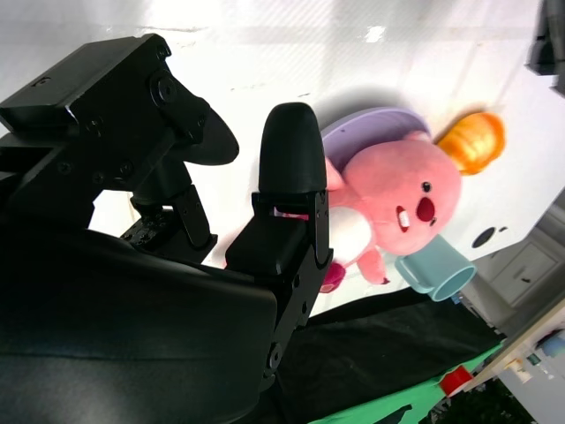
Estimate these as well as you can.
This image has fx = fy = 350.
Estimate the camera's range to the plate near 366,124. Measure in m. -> 0.343 meters
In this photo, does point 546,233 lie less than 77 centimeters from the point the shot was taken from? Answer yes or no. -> No
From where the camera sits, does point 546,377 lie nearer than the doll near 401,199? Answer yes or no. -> No
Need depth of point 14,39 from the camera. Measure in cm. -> 19.0 centimeters
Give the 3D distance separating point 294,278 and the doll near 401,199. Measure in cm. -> 22.9 centimeters
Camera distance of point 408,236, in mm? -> 326 millimeters
